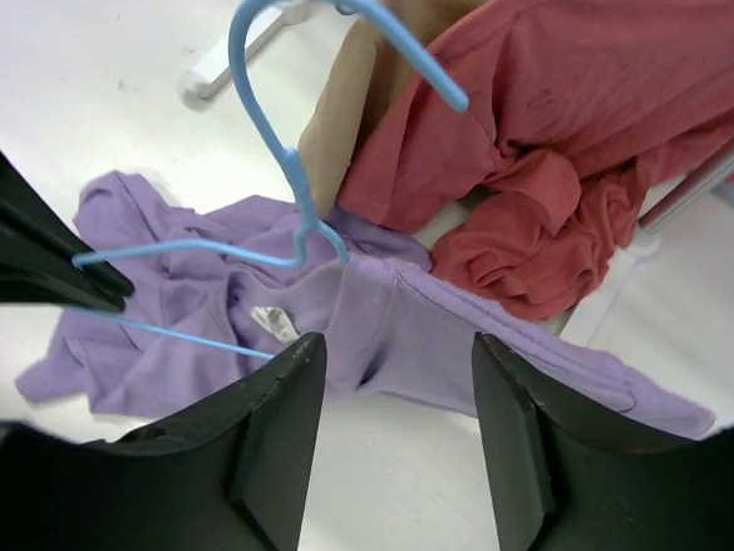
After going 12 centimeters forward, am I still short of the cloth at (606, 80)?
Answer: yes
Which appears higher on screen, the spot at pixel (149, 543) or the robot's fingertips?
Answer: The robot's fingertips are higher in the camera image.
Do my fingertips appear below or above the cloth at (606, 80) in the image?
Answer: The fingertips appear below the cloth at (606, 80) in the image.
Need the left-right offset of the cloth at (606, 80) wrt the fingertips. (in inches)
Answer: That's 6.3 inches right.
